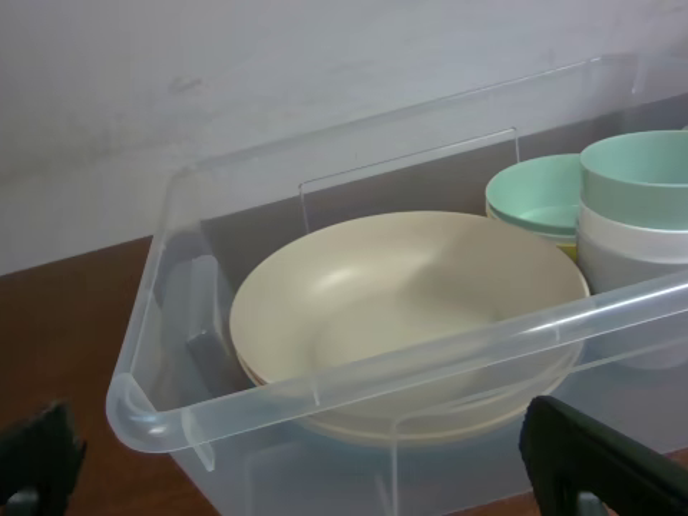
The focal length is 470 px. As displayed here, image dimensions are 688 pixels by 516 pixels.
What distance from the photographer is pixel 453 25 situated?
564 mm

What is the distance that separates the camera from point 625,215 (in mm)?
238

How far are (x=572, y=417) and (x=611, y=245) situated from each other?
0.196 meters

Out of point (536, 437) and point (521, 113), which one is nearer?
point (536, 437)

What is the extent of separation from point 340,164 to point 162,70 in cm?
27.7

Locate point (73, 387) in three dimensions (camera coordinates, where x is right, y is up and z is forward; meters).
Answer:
(-0.226, -0.108, 0.369)

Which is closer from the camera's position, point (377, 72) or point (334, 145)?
point (334, 145)

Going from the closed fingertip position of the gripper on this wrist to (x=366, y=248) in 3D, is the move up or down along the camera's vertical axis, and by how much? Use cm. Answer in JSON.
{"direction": "up", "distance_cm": 4.1}

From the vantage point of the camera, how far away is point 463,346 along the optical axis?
0.157 metres

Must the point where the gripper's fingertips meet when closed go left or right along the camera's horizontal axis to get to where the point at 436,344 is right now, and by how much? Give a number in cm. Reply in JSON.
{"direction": "right", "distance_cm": 3.9}

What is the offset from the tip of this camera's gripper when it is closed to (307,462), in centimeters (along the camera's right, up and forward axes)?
(-0.8, -5.8, 11.3)

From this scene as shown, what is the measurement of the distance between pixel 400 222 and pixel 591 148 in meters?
0.139

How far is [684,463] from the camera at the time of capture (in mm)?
245

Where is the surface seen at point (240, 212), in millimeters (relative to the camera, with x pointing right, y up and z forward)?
(-89, 38, 390)

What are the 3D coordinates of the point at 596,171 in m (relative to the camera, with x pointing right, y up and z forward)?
(0.127, 0.044, 0.245)

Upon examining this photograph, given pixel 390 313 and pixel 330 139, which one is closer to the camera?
pixel 390 313

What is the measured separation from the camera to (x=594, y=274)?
26.9 centimetres

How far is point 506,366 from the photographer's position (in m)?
0.187

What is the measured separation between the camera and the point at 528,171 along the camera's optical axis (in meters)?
0.408

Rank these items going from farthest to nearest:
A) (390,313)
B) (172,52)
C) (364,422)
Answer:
1. (172,52)
2. (390,313)
3. (364,422)

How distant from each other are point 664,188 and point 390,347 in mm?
169

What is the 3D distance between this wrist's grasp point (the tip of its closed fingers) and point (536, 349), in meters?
0.096

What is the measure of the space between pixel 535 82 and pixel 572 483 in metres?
0.381

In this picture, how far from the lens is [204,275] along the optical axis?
0.954 ft

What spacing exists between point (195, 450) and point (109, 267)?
46.1cm

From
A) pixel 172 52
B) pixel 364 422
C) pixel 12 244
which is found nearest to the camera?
pixel 364 422

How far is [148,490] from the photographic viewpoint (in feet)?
0.906
